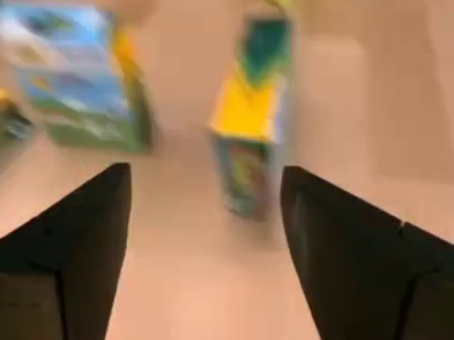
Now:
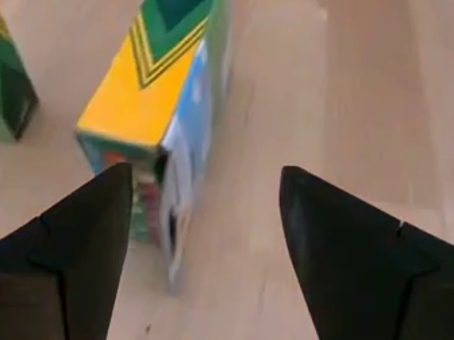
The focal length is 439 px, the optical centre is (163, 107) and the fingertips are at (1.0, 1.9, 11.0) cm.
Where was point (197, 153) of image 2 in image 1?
[284, 148]
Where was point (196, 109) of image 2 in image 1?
[281, 117]
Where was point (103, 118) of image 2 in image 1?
[229, 124]
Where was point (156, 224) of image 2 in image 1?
[261, 194]
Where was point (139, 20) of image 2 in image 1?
[237, 65]
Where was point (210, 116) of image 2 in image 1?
[291, 123]
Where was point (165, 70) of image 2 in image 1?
[262, 94]
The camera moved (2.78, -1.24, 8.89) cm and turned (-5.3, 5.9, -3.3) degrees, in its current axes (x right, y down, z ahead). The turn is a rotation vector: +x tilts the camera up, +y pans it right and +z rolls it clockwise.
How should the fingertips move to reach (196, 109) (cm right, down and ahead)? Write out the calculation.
Match in image 1: (281, 117)
Lens distortion: small
Without the rotation = (281, 117) rotated by (5.3, -5.9, 3.3) degrees = (234, 82)
Disparity in x = 234 - 196 = 38 px
Pixels from centre = 234 - 163 = 71 px
Depth = (focal length * move right - pixels from centre * move ahead) / disparity = (439 * 2.78 - 71 * 8.89) / 38 = (1220.42 - 631.19) / 38 = 589.23 / 38 = 15.5 cm
Right of the camera = (x - centre x) * depth / focal length = (196 - 163) * 15.5 / 439 = 1.2 cm
Down from the camera = (y - centre y) * depth / focal length = (109 - 107) * 15.5 / 439 = 0.1 cm
From the fingertips = (right, down, depth) - fingertips = (1.2, 0.1, 15.5) - (1.0, 1.9, 11.0) = (0.2, -1.8, 4.5) cm
Would the fingertips close on that exact spot? no
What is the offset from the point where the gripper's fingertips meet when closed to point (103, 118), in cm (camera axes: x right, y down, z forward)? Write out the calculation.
Match in image 1: (229, 124)
Lens distortion: small
Without the rotation = (229, 124) rotated by (5.3, -5.9, 3.3) degrees = (183, 86)
Disparity in x = 183 - 103 = 80 px
Pixels from centre = 183 - 163 = 20 px
Depth = (focal length * move right - pixels from centre * move ahead) / disparity = (439 * 2.78 - 20 * 8.89) / 80 = (1220.42 - 177.8) / 80 = 1042.62 / 80 = 13.0 cm
Right of the camera = (x - centre x) * depth / focal length = (103 - 163) * 13.0 / 439 = -1.8 cm
Down from the camera = (y - centre y) * depth / focal length = (118 - 107) * 13.0 / 439 = 0.3 cm
From the fingertips = (right, down, depth) - fingertips = (-1.8, 0.3, 13.0) - (1.0, 1.9, 11.0) = (-2.8, -1.6, 2.0) cm
Would the fingertips close on that exact spot? no
